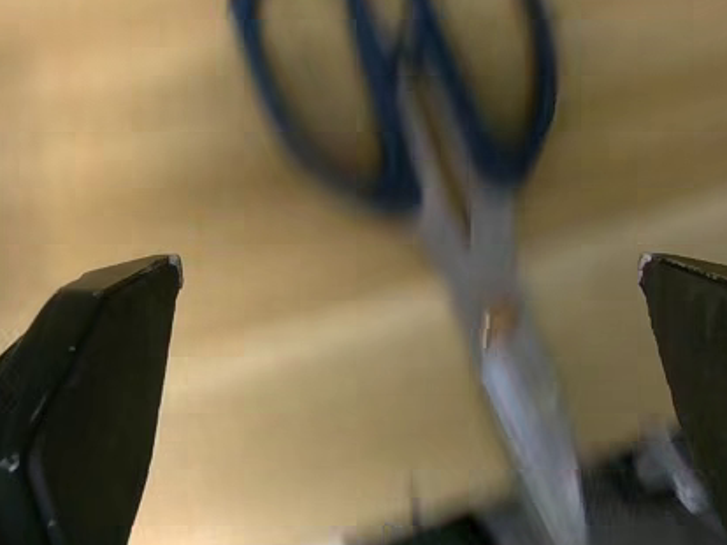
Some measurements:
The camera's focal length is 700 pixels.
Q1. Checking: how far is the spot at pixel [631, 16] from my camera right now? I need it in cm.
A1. 19.6 cm.

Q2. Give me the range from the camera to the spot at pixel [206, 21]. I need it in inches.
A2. 7.5 in.

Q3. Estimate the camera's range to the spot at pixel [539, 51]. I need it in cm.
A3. 19.5 cm.

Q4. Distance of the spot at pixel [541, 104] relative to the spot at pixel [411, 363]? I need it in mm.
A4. 81 mm.

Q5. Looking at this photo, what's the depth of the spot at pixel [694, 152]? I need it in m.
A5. 0.197 m.

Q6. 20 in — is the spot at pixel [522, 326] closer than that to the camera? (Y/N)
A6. Y.

